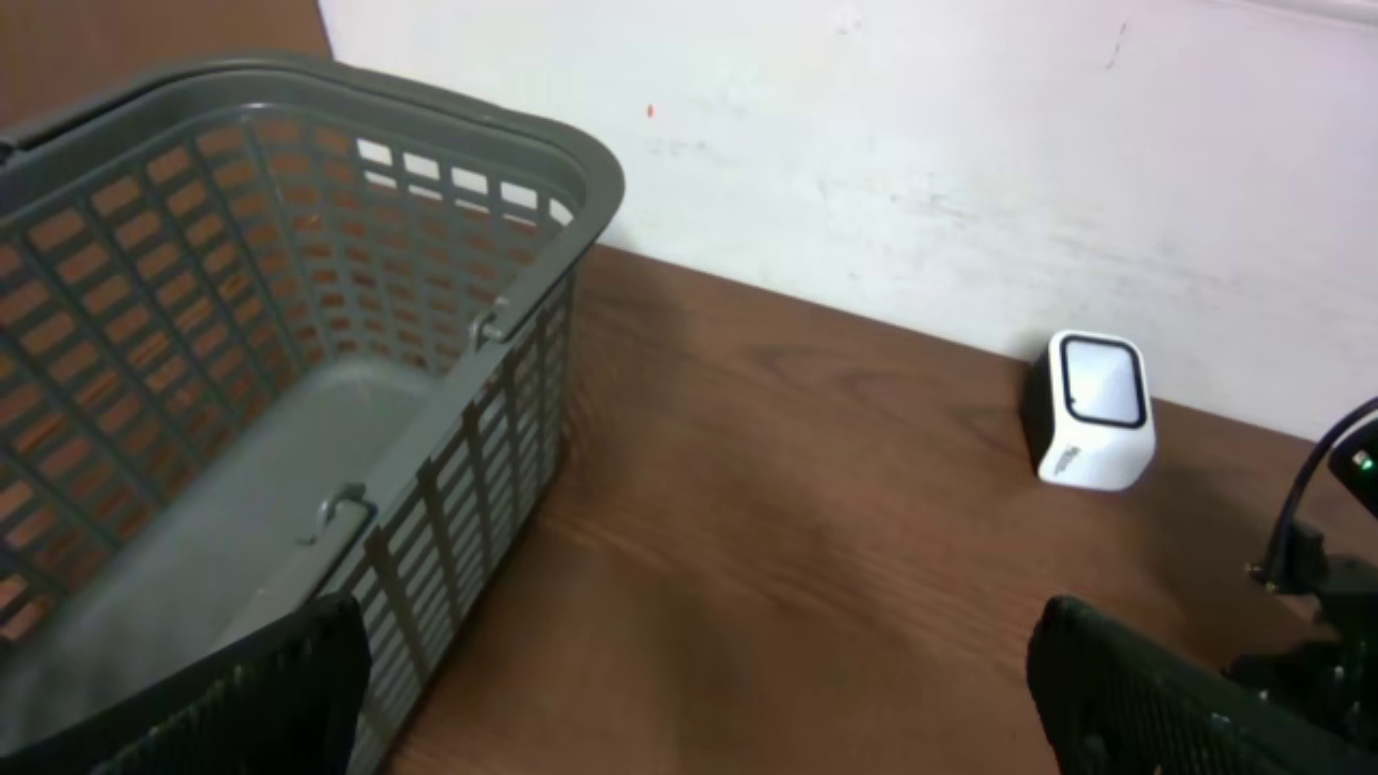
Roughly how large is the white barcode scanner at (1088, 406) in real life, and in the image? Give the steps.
Physical span ≈ 13.6 cm
Opposite edges: (1088, 334), (1088, 487)
Apparent span = 487 − 334 = 153 px
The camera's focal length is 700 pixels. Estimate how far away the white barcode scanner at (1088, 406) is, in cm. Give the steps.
Distance = focal length × physical span ÷ apparent span = 700 × 13.6 ÷ 153 = 62.2 cm
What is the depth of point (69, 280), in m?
0.384
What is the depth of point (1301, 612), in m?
0.560
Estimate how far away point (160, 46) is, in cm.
54.7
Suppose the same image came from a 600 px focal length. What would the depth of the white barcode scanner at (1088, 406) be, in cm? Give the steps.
Distance = focal length × physical span ÷ apparent span = 600 × 13.6 ÷ 153 = 53.3 cm
